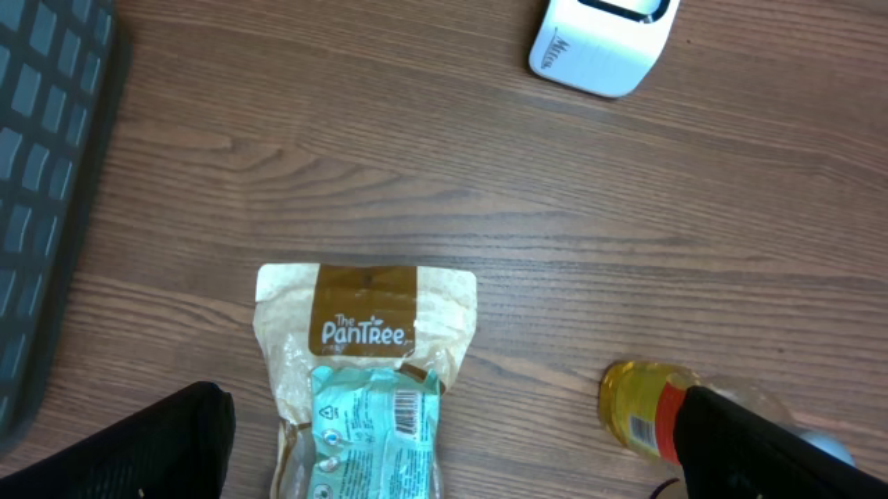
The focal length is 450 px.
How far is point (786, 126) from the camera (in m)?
0.391
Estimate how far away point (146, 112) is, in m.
0.343
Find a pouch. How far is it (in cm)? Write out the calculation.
Location: (364, 374)
Opposite edges: (269, 381), (454, 381)
Size in pixels = 454 - 269 = 185 px
Real size ≈ 12.2 cm
Distance from the camera = focal length × real size / size in pixels = 450 × 12.2 / 185 = 29.7 cm
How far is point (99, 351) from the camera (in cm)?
31.4
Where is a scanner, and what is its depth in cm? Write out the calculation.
Location: (604, 40)
Opposite edges: (530, 49), (662, 49)
Size in pixels = 662 - 530 = 132 px
Real size ≈ 9.4 cm
Distance from the camera = focal length × real size / size in pixels = 450 × 9.4 / 132 = 32.0 cm
